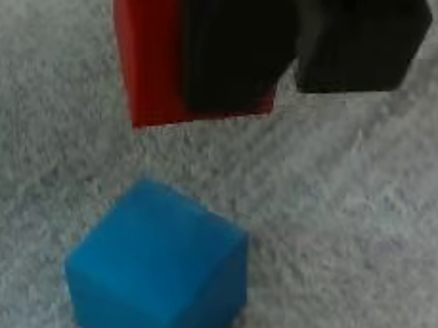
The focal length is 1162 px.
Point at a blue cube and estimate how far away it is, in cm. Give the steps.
Position in the image: (155, 279)
Edge pixels: (90, 232), (229, 325)
Span in the image = sqrt((229 - 90)**2 + (325 - 232)**2) = 167 px
True span ~ 5.5 cm
Depth = focal length * true span / span in the image = 1162 * 5.5 / 167 = 38.3 cm
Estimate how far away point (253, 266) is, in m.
0.393
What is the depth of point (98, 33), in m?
0.451
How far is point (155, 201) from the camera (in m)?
0.365
